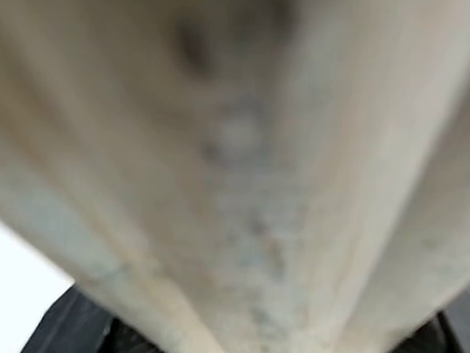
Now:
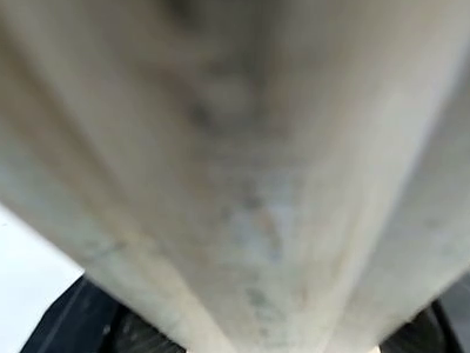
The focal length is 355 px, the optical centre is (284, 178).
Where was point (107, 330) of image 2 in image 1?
on the gripper
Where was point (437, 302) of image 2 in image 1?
on the gripper
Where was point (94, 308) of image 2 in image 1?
on the gripper
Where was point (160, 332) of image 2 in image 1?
on the gripper
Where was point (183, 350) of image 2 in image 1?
on the gripper
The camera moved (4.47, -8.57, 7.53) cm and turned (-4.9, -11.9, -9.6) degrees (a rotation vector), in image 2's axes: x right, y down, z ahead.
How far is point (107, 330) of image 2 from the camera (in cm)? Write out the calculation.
Match in image 1: it moves with the camera, so can't triangulate
Depth ≈ 5.8 cm
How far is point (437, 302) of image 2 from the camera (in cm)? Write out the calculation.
Match in image 1: it moves with the camera, so can't triangulate
Depth ≈ 6.0 cm
